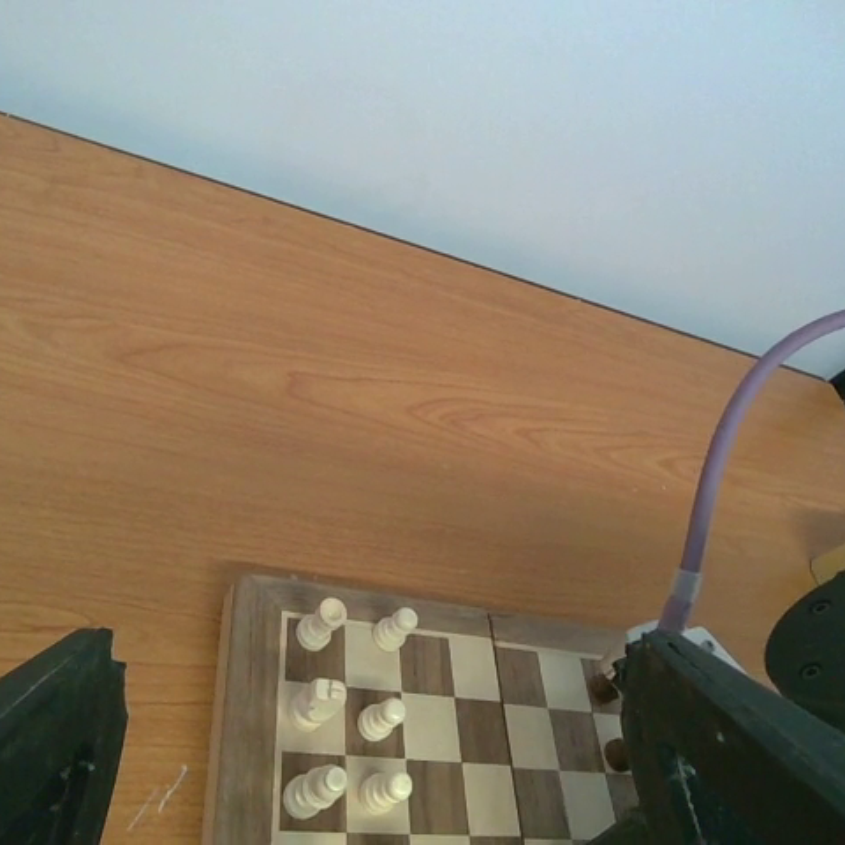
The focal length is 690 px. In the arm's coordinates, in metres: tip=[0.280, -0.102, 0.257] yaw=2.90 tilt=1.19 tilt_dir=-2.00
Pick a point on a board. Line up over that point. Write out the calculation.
Board: at (499, 743)
Going straight down, the gripper lands: below the image
Error right in the image: about 0.167 m
Error up in the image: about 0.069 m
Image right, in the arm's axes = (cos(yaw), sin(yaw)) = (cos(2.90), sin(2.90)) = (-0.971, 0.239)
Image up, in the arm's axes = (-sin(yaw), cos(yaw)) = (-0.239, -0.971)
Move = error right * image right + error up * image up = 0.167 * (-0.971, 0.239) + 0.069 * (-0.239, -0.971) = (-0.179, -0.027) m
Target = tip + move = (0.280, -0.102) + (-0.179, -0.027) = (0.101, -0.129) m
Length of the move = sqrt((-0.179)^2 + (-0.027)^2) = 0.181 m
Lined up before moving (within 0.02 m)? 0.181 >= 0.02, so no
